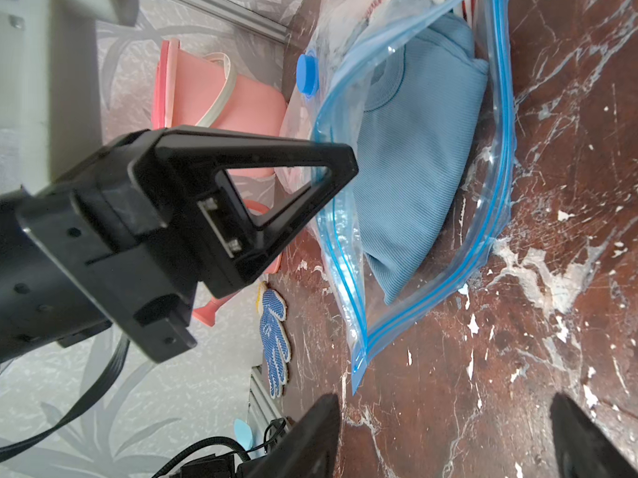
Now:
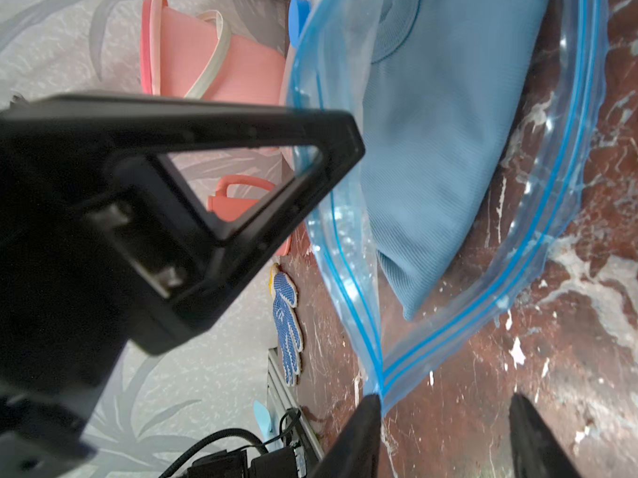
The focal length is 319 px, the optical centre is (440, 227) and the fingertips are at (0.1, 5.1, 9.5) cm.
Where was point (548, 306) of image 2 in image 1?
[493, 287]
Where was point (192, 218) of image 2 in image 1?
[243, 210]
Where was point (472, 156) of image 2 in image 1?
[439, 181]
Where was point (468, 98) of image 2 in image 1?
[437, 140]
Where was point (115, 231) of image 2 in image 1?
[210, 213]
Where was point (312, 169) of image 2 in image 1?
[324, 181]
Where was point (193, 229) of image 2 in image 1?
[245, 217]
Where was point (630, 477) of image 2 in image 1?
[543, 396]
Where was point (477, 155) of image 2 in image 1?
[443, 180]
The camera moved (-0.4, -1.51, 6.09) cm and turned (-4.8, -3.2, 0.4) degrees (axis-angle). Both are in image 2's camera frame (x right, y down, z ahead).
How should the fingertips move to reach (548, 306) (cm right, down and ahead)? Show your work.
In image 1: (493, 287)
Lens distortion: small
With the camera's turn undone = (493, 287) rotated by (4.8, 3.2, -0.4) degrees = (511, 260)
Disparity in y = 260 − 306 = -46 px
Pixels from centre = 260 − 227 = 33 px
Depth = (focal length × move down − pixels from centre × move ahead) / disparity = (319 × (-1.51) − 33 × 6.09) / (-46) = (-481.69 − 200.97) / (-46) = -682.66 / (-46) = 14.8 cm
Right of the camera ≈ 5.0 cm
Down from the camera ≈ 3.4 cm
From the fingertips = (right, down, depth) − fingertips = (5.0, 3.4, 14.8) − (0.1, 5.1, 9.5) = (4.9, -1.7, 5.3) cm
Would the fingertips close on that exact spot? no
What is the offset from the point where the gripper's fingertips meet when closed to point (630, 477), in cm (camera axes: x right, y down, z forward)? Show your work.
In image 1: (543, 396)
Lens distortion: small
With the camera's turn undone = (543, 396) rotated by (4.8, 3.2, -0.4) degrees = (560, 365)
Disparity in y = 365 − 477 = -112 px
Pixels from centre = 365 − 227 = 138 px
Depth = (focal length × move down − pixels from centre × move ahead) / disparity = (319 × (-1.51) − 138 × 6.09) / (-112) = (-481.69 − 840.42) / (-112) = -1322.11 / (-112) = 11.8 cm
Right of the camera ≈ 7.1 cm
Down from the camera ≈ 8.7 cm
From the fingertips = (right, down, depth) − fingertips = (7.1, 8.7, 11.8) − (0.1, 5.1, 9.5) = (7.0, 3.6, 2.3) cm
Would the fingertips close on that exact spot? no
